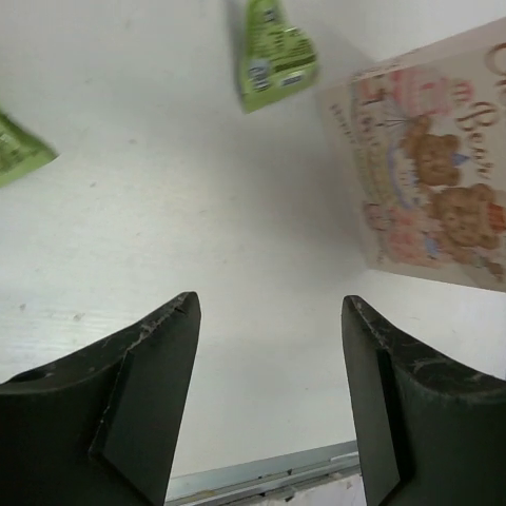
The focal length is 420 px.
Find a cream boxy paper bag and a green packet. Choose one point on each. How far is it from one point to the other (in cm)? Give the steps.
Cream boxy paper bag: pixel (480, 142), depth ≈ 30.9 cm
Green packet: pixel (278, 62), depth ≈ 35.1 cm
Offset in the image plane ≈ 17.2 cm
Depth offset = 35.1 - 30.9 = 4.2 cm
Straight-line distance = √(offset in the image plane² + depth offset²) = √(17.2² + 4.2²) = 17.7 cm
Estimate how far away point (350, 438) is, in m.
0.497
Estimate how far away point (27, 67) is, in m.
0.256
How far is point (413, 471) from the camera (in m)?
0.070
